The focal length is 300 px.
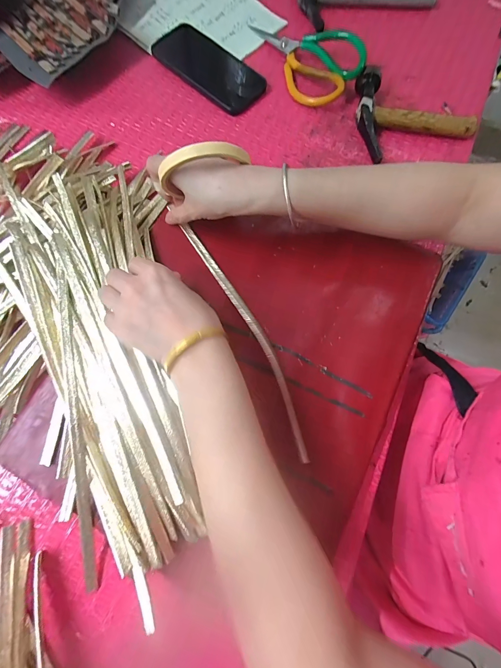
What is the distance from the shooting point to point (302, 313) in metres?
0.312

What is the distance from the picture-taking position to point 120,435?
0.830 ft

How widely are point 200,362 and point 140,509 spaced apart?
0.455ft

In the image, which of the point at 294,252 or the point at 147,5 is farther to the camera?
the point at 147,5

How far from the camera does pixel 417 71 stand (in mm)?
499

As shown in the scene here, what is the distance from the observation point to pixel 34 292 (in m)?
0.289

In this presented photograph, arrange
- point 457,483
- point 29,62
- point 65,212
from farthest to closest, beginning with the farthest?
point 29,62, point 65,212, point 457,483

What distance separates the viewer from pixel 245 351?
304 millimetres

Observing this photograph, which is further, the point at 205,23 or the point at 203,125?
the point at 205,23

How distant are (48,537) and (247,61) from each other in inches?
25.18

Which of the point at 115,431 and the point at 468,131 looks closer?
the point at 115,431

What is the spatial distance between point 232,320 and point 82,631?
0.295 meters

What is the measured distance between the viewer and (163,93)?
16.50 inches

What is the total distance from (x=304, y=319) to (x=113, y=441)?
0.688 ft

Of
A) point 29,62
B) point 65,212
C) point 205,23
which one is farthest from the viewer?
point 205,23

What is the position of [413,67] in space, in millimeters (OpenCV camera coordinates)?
(271, -443, 496)

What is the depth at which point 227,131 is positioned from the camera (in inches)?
15.88

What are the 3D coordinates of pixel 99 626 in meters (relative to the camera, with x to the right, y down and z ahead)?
(-0.127, 0.246, 0.251)

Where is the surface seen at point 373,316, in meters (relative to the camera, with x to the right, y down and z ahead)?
(0.130, -0.018, 0.317)

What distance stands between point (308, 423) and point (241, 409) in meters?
0.105

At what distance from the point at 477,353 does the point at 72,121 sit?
4.405 ft

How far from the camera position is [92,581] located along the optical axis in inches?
10.15

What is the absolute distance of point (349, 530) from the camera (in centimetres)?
27.5
